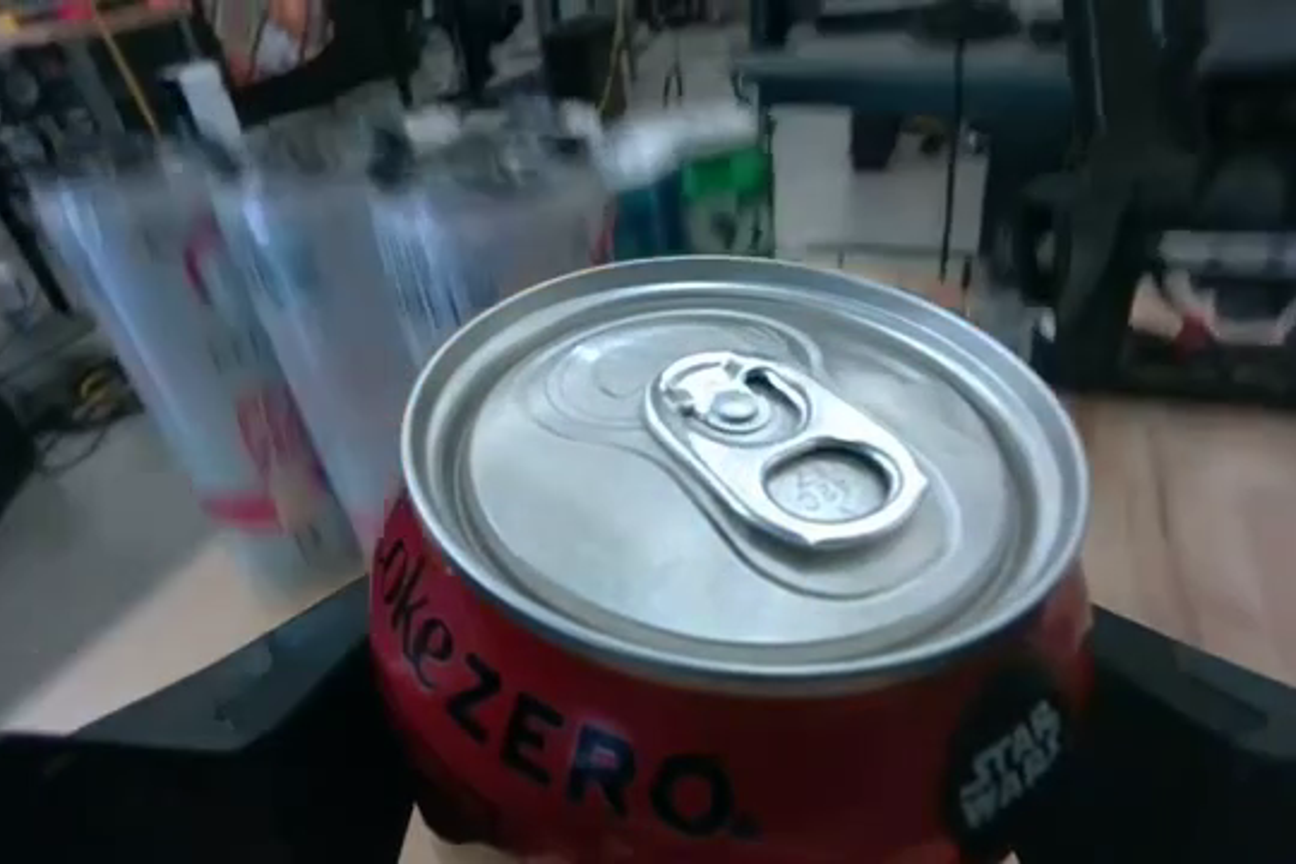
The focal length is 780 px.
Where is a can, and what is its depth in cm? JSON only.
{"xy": [728, 584], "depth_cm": 5.6}
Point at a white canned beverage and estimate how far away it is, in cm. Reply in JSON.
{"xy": [126, 217], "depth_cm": 21.4}
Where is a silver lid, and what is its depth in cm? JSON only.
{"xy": [745, 466], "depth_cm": 6.3}
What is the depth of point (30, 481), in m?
2.257
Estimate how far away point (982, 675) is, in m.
0.057
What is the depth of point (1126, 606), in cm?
41.7
